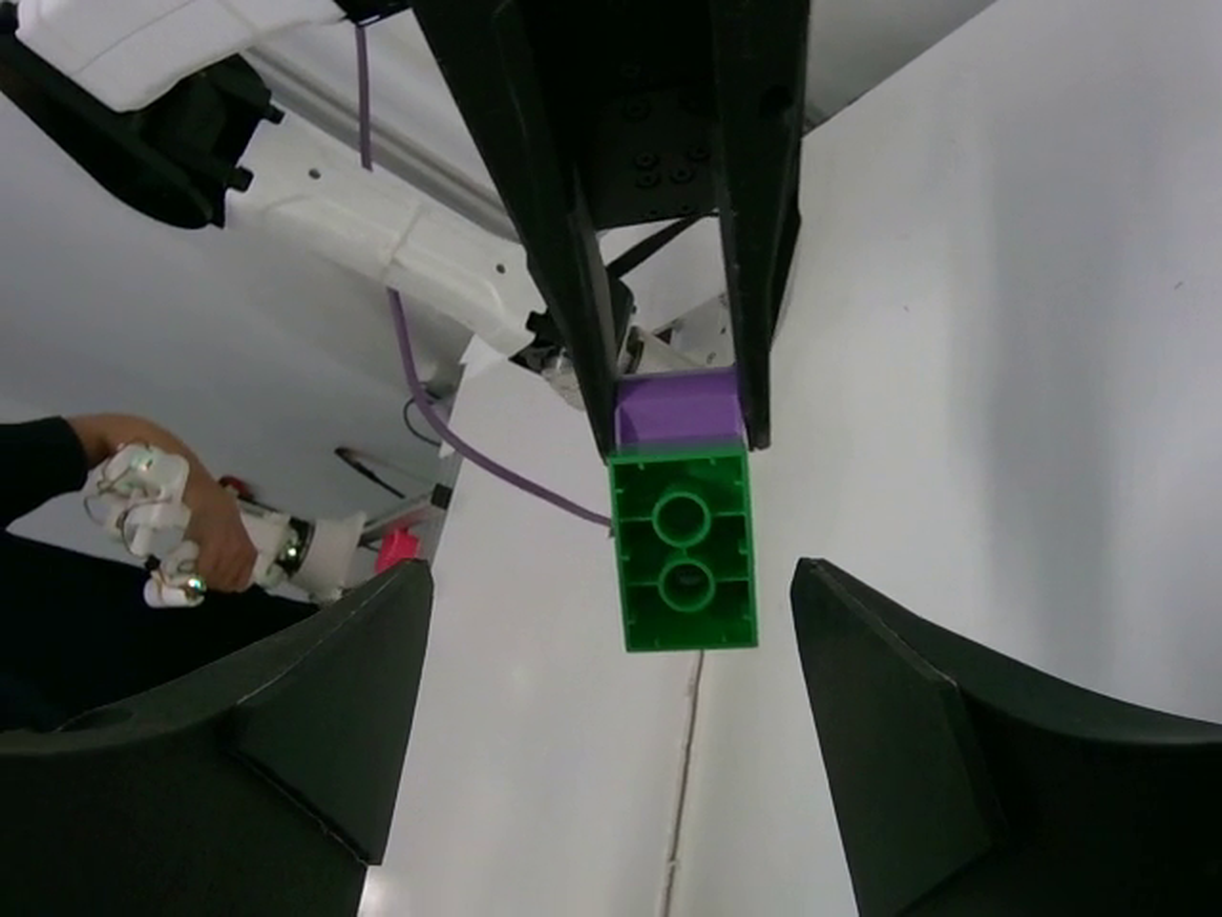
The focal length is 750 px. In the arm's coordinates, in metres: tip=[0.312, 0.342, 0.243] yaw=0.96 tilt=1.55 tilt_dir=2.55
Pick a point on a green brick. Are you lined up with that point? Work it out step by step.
Green brick: at (680, 501)
Spot straight below the gripper: (758, 639)
Gap right in the picture ≈ 0.001 m
Gap up in the picture ≈ 0.026 m
Picture right, in the arm's axes = (cos(yaw), sin(yaw)) = (cos(0.96), sin(0.96)) = (0.574, 0.819)
Picture up, in the arm's axes = (-sin(yaw), cos(yaw)) = (-0.819, 0.574)
Move = gap right × picture right + gap up × picture up = 0.001 × (0.574, 0.819) + 0.026 × (-0.819, 0.574) = (-0.021, 0.016) m
Target = tip + move = (0.312, 0.342) + (-0.021, 0.016) = (0.291, 0.358) m
Distance to move = √((-0.021)² + 0.016²) = 0.026 m
Lined up (within 0.02 m)? 0.026 ≥ 0.02, so no
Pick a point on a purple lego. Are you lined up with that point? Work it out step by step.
Purple lego: at (669, 409)
Spot straight below the gripper: (758, 639)
Gap right in the picture ≈ 0.002 m
Gap up in the picture ≈ 0.054 m
Picture right, in the arm's axes = (cos(yaw), sin(yaw)) = (cos(0.96), sin(0.96)) = (0.574, 0.819)
Picture up, in the arm's axes = (-sin(yaw), cos(yaw)) = (-0.819, 0.574)
Move = gap right × picture right + gap up × picture up = 0.002 × (0.574, 0.819) + 0.054 × (-0.819, 0.574) = (-0.043, 0.033) m
Target = tip + move = (0.312, 0.342) + (-0.043, 0.033) = (0.269, 0.375) m
Distance to move = √((-0.043)² + 0.033²) = 0.054 m
Lined up (within 0.02 m)? 0.054 ≥ 0.02, so no
